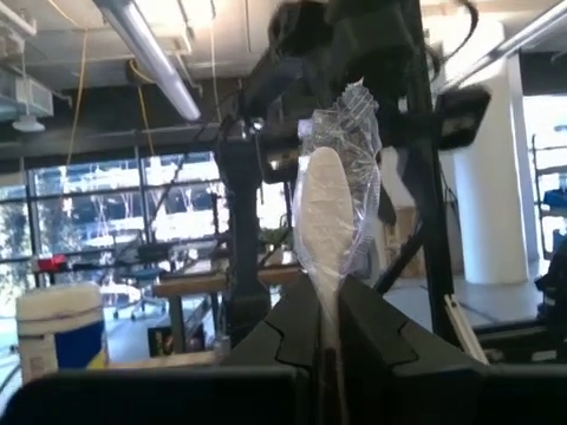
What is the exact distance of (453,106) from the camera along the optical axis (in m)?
0.32

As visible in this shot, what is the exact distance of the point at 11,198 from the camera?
444.1cm

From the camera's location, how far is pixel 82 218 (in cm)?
447.7

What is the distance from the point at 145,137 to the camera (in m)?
4.55

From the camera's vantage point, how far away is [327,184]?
0.343ft

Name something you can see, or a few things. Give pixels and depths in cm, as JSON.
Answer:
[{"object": "wrapped toothbrush", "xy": [326, 218], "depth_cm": 10.1}]

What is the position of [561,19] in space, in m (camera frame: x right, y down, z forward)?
(2.201, -1.528, 2.965)

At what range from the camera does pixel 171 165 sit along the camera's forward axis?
4.56 meters

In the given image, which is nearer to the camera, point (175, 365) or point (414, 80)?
point (414, 80)

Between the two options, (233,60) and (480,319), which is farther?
(233,60)

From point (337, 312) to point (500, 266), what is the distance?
469.6 cm

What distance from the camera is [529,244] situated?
4.38m

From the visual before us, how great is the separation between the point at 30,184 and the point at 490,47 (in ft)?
16.87

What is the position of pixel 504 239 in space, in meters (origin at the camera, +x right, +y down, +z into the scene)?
(2.405, 0.289, 4.081)

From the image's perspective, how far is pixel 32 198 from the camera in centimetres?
444.3

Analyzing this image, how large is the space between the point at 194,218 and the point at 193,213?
7.1 centimetres

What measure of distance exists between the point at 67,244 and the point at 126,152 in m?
1.26
